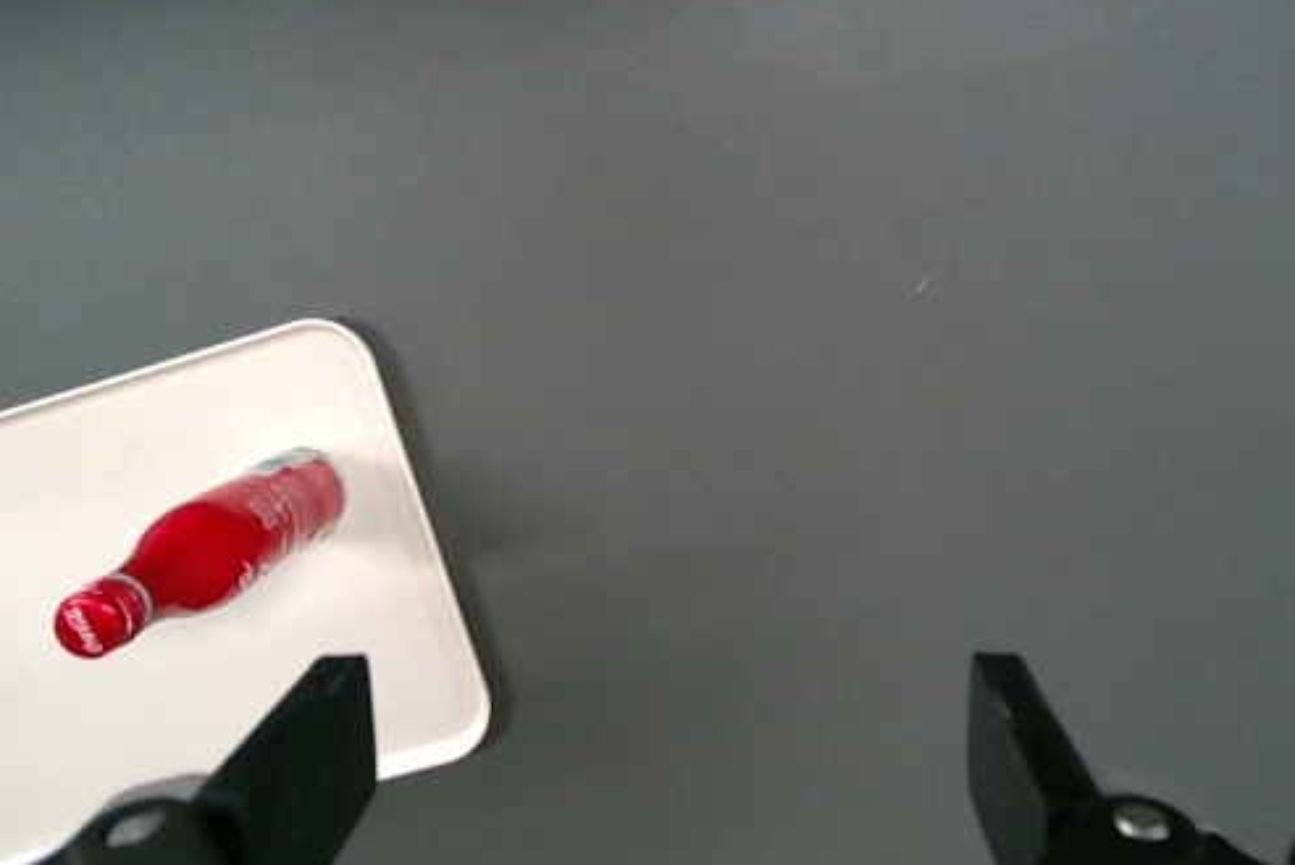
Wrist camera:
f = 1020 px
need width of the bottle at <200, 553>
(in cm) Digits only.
5.0

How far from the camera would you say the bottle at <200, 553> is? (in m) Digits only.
0.452

